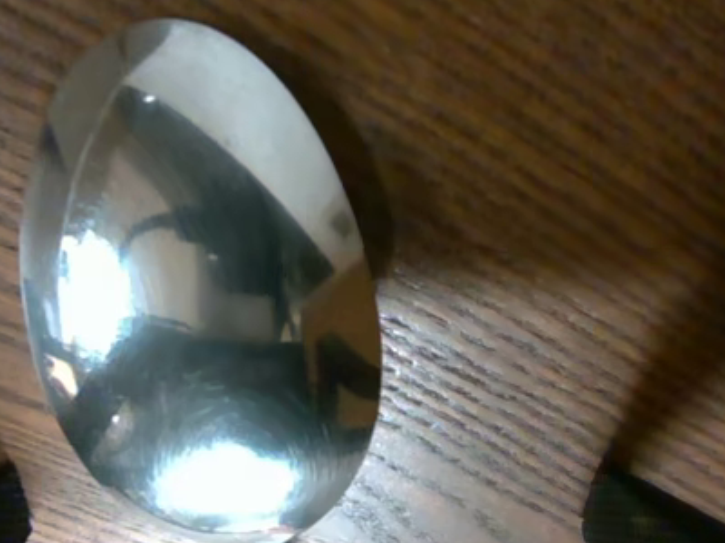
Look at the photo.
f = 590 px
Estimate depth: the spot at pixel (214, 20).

I'd estimate 0.061 metres.

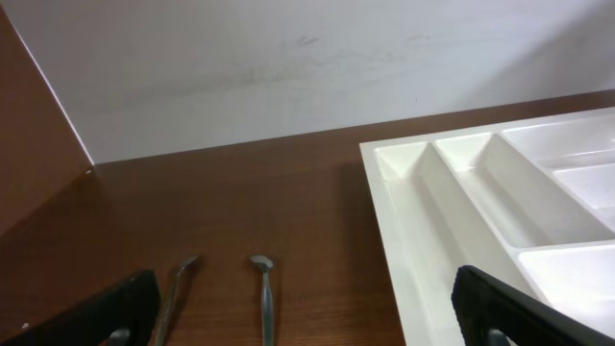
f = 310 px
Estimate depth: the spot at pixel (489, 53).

I'd estimate 0.533 metres.

